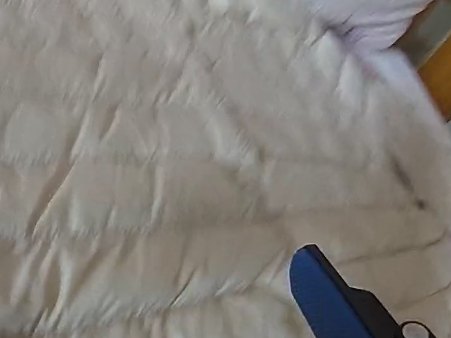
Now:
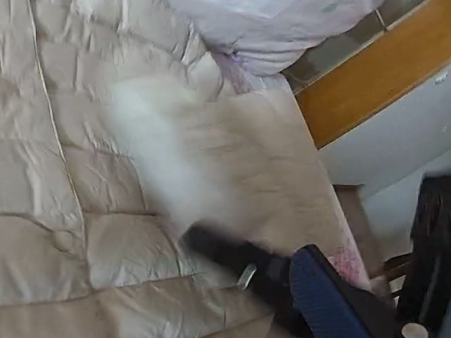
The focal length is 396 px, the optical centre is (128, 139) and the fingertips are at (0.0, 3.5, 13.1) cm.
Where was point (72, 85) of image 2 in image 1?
[226, 64]
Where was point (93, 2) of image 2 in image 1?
out of view
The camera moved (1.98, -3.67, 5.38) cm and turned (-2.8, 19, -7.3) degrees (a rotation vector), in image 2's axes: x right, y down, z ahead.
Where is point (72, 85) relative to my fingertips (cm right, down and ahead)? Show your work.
Same point in image 1: (226, 64)
Lens distortion: too large to triangulate
Depth: about 26.4 cm
Right of the camera = (x - centre x) * depth / focal length = (72 - 128) * 26.4 / 396 = -3.7 cm
Down from the camera = (y - centre y) * depth / focal length = (85 - 139) * 26.4 / 396 = -3.6 cm
Offset = (right, down, depth) - fingertips = (-3.7, -3.6, 26.4) - (0.0, 3.5, 13.1) = (-3.7, -7.1, 13.3) cm
Is that point where the fingertips would close? no
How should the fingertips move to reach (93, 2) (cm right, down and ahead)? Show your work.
Same point in image 1: out of view, so can't triangulate
Depth: about 32.1 cm
Right of the camera: about -3.0 cm
Down from the camera: about -11.6 cm
Offset = (right, down, depth) - fingertips = (-3.0, -11.6, 32.1) - (0.0, 3.5, 13.1) = (-3.0, -15.1, 19.0) cm
Is that point where the fingertips would close? no
